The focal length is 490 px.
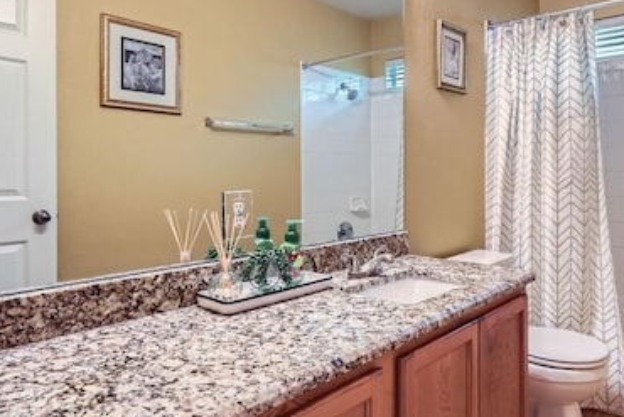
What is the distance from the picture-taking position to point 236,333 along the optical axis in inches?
43.5

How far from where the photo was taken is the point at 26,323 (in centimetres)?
112

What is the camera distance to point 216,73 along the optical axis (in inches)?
55.8

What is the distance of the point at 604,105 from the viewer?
2.75 meters

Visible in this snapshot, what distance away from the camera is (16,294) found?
1.12 meters

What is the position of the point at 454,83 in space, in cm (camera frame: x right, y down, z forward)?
(66, -58, 218)

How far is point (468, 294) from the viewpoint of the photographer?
1.36 meters

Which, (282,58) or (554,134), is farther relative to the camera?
(554,134)

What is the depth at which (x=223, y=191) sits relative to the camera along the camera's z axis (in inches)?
56.8

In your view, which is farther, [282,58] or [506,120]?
[506,120]

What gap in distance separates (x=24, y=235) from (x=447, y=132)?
5.44 feet

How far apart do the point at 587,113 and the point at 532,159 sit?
1.07ft

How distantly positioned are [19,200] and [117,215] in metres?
0.20

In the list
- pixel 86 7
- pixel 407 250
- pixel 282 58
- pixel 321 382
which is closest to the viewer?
pixel 321 382

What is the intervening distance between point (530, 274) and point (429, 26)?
1131 millimetres

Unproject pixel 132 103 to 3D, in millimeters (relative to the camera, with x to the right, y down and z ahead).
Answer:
(-425, -258, 1282)

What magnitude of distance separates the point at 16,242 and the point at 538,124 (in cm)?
206

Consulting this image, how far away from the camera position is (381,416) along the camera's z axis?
1.06 meters

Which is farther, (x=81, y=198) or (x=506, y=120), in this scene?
(x=506, y=120)

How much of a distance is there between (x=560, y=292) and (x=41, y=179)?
2.09 metres

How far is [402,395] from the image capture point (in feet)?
3.64

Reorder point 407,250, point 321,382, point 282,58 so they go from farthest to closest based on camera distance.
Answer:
1. point 407,250
2. point 282,58
3. point 321,382

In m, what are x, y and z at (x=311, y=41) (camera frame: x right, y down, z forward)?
(0.00, -0.56, 1.65)
